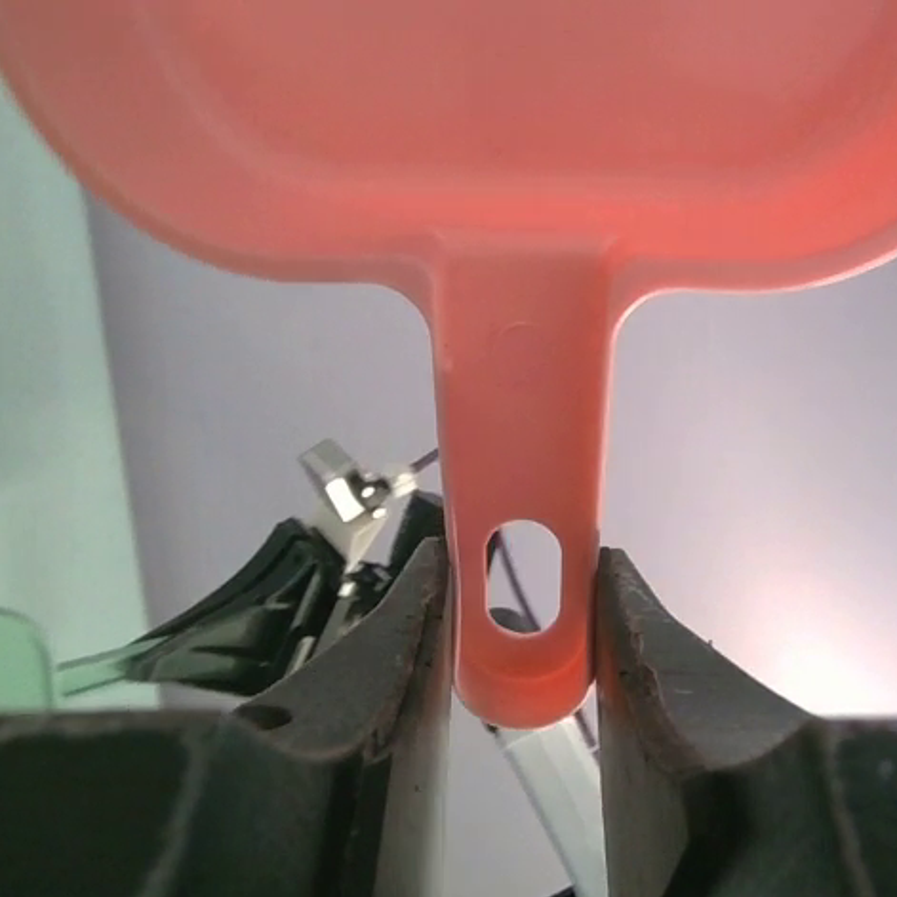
Check whether the pink dustpan sits less than 30 millimetres away from the jaw tips. Return JSON.
Answer:
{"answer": false}
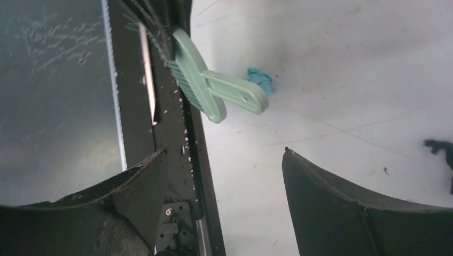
Check whether the grey-green hand brush sits less than 60 millimetres away from the jaw tips. Return JSON.
Answer:
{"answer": false}
